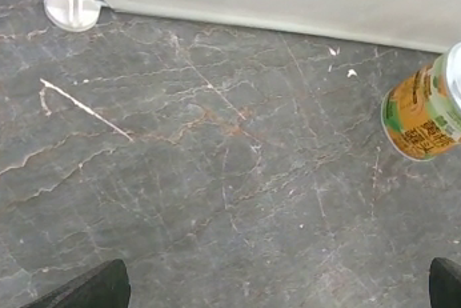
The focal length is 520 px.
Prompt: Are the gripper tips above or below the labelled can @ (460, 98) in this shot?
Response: below

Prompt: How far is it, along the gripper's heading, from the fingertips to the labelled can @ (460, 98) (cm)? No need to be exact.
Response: 23

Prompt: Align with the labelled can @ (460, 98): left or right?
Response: right

